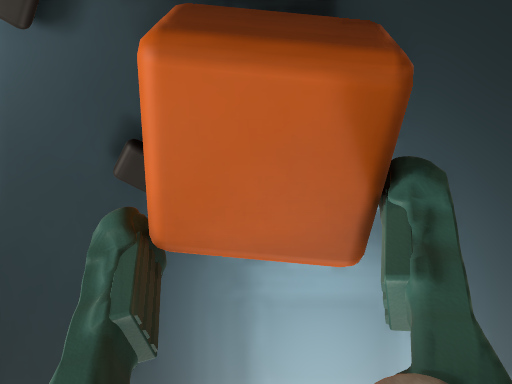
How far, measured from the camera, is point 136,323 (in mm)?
94

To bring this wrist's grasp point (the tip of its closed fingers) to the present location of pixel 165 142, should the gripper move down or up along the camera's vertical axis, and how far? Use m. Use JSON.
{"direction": "up", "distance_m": 0.018}

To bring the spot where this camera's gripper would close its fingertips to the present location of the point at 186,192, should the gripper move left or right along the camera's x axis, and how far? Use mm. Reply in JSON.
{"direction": "left", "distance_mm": 19}

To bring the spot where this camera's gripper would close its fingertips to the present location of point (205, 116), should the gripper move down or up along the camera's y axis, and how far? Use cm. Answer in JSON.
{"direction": "up", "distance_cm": 2.3}

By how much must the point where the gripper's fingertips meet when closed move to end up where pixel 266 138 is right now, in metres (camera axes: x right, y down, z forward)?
(0.000, -0.018, -0.030)

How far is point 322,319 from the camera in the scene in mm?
206

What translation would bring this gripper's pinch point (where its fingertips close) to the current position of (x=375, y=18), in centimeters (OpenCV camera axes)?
(3.3, -5.9, 0.8)

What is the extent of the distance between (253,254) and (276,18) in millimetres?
58

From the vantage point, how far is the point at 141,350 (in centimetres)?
9.8

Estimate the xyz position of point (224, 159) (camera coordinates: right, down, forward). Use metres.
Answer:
(-0.007, -0.007, 0.097)

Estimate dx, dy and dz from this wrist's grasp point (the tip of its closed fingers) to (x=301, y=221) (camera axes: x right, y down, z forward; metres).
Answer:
(0.008, 0.000, -0.018)

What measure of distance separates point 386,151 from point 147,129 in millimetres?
52

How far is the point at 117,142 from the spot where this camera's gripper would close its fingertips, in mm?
68

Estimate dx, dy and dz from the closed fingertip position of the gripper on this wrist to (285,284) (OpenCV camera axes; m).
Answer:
(0.011, 0.035, 0.071)

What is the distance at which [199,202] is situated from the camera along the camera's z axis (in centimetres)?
10.3

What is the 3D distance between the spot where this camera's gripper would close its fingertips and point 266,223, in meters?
0.017

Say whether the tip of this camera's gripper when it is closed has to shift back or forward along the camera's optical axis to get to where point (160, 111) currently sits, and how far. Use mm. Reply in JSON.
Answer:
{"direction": "back", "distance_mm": 32}

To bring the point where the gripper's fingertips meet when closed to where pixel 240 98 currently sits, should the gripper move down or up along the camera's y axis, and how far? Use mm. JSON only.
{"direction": "up", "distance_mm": 26}

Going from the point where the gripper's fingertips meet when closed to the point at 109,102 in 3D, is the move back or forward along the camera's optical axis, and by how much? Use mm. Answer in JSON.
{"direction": "forward", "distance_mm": 27}

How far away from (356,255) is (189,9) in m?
0.073
